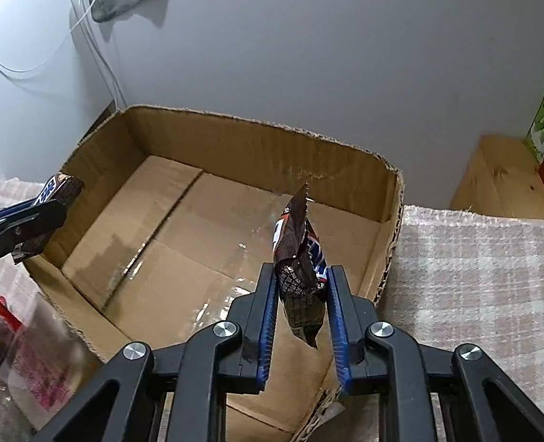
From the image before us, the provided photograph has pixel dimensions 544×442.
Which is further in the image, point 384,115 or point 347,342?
point 384,115

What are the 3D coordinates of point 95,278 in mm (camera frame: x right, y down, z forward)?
(-149, 51, 213)

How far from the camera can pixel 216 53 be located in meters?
0.54

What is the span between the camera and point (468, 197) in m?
0.64

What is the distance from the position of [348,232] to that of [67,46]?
734mm

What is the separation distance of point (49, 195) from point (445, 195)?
2.967 feet

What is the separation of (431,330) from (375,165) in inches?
4.37

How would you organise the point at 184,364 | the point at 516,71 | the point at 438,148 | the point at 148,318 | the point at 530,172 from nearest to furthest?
the point at 184,364 → the point at 148,318 → the point at 516,71 → the point at 530,172 → the point at 438,148

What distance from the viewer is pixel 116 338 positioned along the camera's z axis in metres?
0.17

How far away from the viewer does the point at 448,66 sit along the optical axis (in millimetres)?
452

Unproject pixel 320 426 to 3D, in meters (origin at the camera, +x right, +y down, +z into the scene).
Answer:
(0.025, 0.121, 0.140)

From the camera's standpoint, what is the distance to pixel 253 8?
44.7 cm

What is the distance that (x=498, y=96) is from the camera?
0.46 metres

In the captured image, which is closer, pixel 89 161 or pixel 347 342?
pixel 347 342

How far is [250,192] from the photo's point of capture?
23.8 centimetres

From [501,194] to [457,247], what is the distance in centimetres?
45.2

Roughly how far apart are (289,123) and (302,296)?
612 mm

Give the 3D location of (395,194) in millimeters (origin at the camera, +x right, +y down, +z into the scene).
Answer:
(70, -14, 156)

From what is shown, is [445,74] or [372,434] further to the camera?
[445,74]

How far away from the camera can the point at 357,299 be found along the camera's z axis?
9.6 cm

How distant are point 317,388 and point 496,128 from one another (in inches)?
28.26

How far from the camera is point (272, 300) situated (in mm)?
97

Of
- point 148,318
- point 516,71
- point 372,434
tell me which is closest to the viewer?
point 372,434
